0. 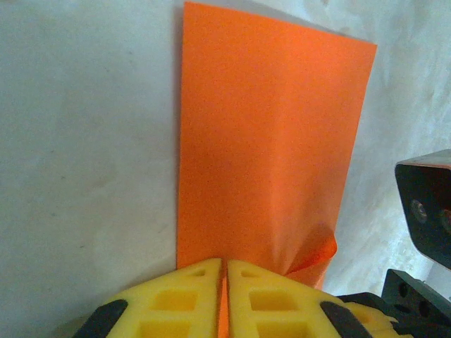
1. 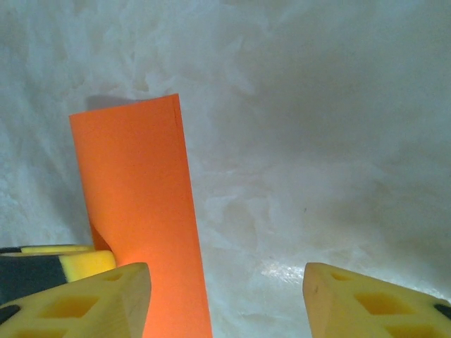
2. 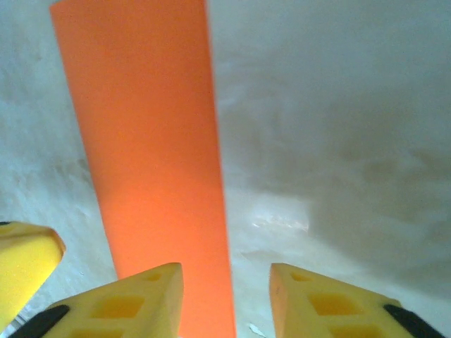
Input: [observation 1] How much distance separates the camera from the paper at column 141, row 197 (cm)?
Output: Somewhere near 18.1 cm.
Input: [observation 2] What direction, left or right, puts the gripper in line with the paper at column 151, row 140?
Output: I'm going with left.
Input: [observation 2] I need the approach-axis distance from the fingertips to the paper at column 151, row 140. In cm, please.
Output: Approx. 5.9 cm.
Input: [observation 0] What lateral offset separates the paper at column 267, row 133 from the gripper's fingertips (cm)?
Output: I'd say 1.4 cm to the right.
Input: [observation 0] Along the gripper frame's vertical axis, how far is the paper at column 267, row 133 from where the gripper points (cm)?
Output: Around 4.4 cm up, I think.
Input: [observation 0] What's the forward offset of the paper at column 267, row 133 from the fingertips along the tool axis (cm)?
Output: Around 1.6 cm forward.
